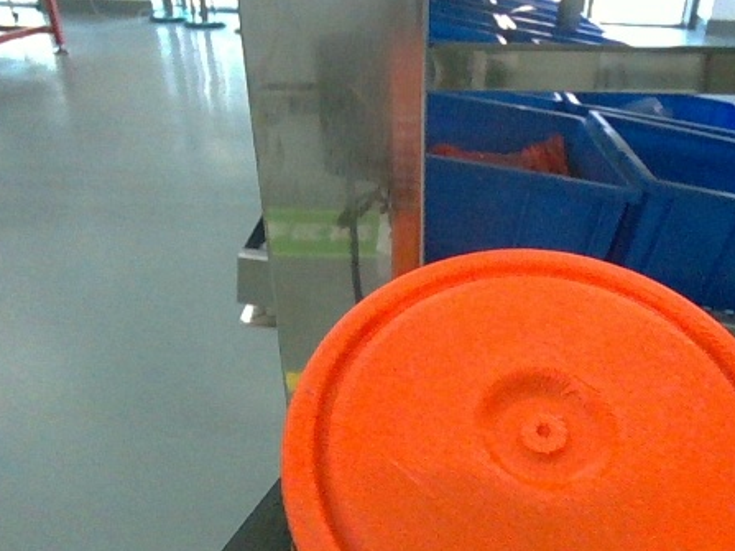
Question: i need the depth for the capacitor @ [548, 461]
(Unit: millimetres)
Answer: The camera is 62 mm from the capacitor @ [548, 461].

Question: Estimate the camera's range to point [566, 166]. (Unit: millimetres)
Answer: Somewhere near 1048 mm.

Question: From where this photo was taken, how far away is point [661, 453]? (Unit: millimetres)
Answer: The depth is 61 mm.

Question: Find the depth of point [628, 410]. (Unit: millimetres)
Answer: Maybe 62 mm.

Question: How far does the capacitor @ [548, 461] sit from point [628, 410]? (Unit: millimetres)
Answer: Around 9 mm.

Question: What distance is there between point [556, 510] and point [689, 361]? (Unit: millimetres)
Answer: Roughly 20 mm in a straight line.

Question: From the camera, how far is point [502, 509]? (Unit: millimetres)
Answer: It's about 61 mm away.

